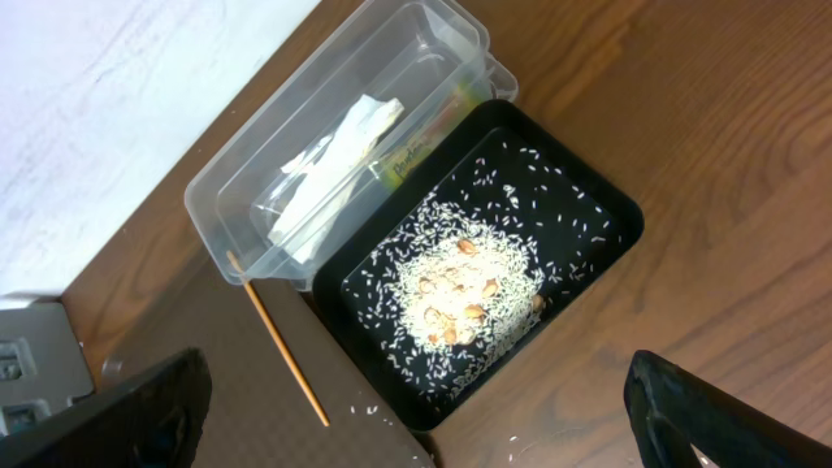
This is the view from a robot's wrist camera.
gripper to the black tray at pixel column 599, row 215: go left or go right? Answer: Right
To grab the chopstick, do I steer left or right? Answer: Left
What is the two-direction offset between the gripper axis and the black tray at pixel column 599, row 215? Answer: 6.6 inches right; 2.8 inches down
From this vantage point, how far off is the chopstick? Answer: About 18.7 inches
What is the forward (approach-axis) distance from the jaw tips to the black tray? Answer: About 11.0 inches
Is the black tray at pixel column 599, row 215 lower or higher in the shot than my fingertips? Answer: Higher
